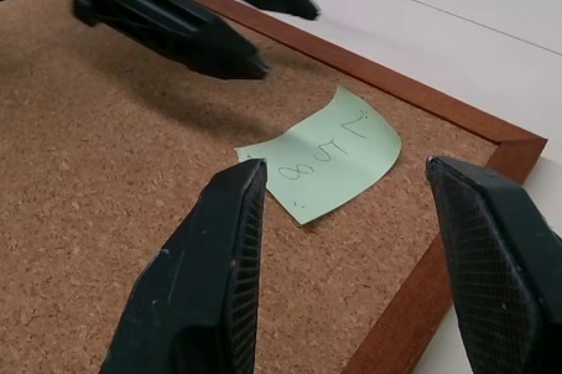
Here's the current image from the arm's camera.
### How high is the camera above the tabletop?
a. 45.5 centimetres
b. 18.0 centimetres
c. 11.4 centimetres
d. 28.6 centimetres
b

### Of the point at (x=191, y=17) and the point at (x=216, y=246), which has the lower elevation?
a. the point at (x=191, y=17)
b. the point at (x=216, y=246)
a

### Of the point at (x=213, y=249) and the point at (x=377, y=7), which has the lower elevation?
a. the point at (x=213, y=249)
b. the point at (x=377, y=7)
b

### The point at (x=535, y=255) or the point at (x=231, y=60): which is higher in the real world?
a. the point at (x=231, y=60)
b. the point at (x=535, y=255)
b

